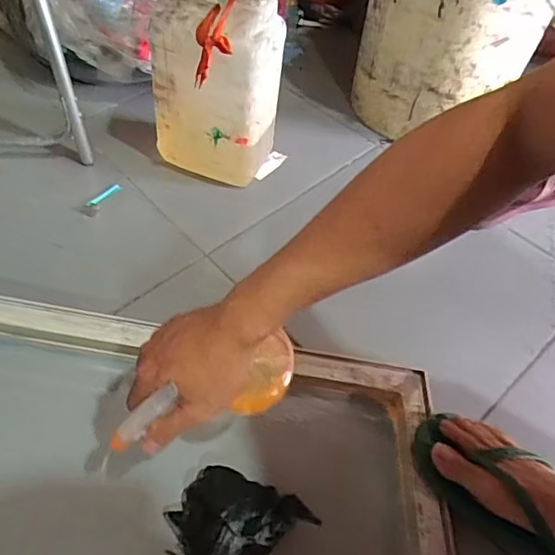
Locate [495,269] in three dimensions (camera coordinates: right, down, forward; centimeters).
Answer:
(32.8, -1.7, 85.7)

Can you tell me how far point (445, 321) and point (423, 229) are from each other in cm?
53.9

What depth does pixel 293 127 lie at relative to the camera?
100.1 centimetres

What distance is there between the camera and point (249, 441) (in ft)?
2.006

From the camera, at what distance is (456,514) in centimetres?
59.9

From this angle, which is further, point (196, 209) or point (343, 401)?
point (196, 209)

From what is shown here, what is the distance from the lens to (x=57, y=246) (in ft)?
2.536

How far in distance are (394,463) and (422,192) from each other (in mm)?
368

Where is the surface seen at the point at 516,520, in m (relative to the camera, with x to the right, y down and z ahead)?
(0.233, 0.236, 0.588)

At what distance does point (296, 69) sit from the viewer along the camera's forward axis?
1158 millimetres

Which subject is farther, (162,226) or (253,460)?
(162,226)

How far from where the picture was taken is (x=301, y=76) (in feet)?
3.807

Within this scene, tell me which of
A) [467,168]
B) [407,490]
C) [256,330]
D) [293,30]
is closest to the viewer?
[467,168]

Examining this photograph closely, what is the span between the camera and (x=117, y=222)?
2.674 feet

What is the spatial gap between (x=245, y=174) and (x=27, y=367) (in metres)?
0.446

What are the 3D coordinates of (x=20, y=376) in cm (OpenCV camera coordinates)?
(-28.6, 11.0, 58.4)

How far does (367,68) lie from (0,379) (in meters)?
0.753

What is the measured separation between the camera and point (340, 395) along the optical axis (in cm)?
67.3

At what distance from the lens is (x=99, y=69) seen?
36.28 inches

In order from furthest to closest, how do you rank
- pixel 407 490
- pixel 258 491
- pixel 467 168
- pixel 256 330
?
pixel 407 490 → pixel 258 491 → pixel 256 330 → pixel 467 168

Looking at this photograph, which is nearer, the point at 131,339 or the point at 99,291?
the point at 131,339

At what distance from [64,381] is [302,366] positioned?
27.6 centimetres

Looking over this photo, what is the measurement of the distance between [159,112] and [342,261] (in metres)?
0.530
